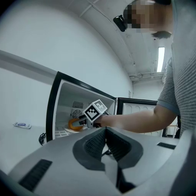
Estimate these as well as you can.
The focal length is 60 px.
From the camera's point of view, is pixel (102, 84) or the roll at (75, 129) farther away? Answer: Pixel (102, 84).
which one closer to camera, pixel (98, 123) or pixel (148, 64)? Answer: Pixel (98, 123).
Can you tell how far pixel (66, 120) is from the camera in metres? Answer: ~0.37 metres.
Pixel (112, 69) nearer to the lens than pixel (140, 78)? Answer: Yes.
